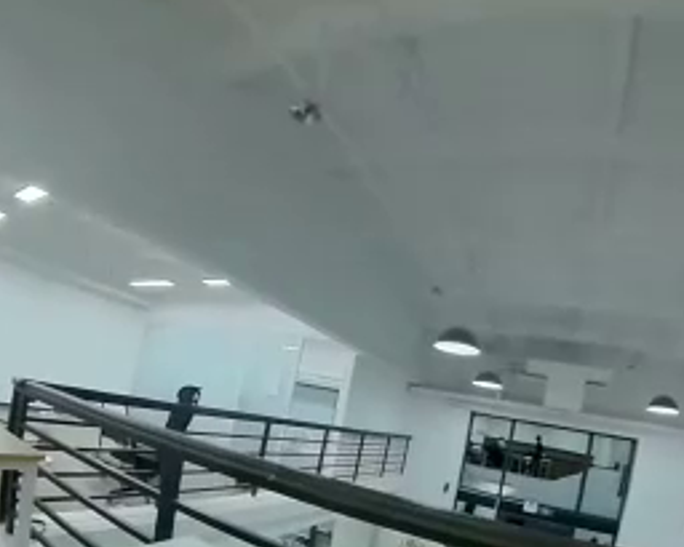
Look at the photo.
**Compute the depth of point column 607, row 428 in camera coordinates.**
645.5 centimeters

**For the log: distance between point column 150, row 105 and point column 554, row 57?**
282.7 centimeters

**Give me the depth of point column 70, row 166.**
235.6 centimeters

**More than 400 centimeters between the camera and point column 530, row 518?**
Yes

